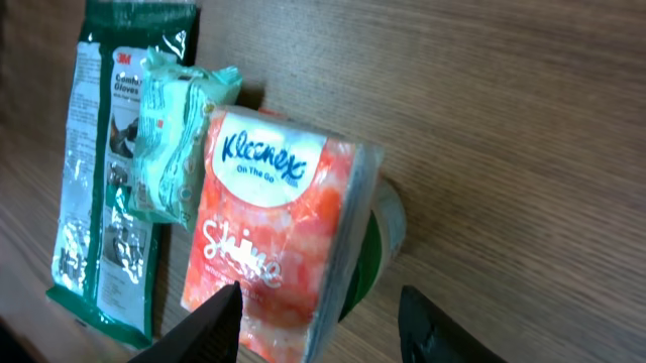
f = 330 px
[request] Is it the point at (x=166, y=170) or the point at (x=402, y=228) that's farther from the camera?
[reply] point at (x=166, y=170)
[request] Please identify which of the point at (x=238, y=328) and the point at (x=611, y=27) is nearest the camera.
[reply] point at (x=238, y=328)
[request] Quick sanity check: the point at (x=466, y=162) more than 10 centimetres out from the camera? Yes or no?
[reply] Yes.
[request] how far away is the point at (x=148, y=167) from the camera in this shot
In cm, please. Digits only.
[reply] 22.4
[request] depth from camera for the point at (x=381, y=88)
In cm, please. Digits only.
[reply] 19.1
